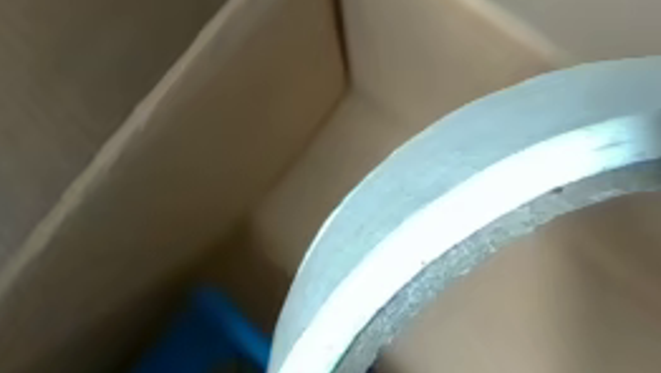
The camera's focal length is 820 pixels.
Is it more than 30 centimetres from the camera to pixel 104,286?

No.

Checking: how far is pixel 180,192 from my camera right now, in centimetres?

~19.1 centimetres.

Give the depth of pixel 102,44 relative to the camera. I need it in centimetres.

~26.7 centimetres.

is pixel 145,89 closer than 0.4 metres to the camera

Yes.

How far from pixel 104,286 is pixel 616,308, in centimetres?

~14.1 centimetres.

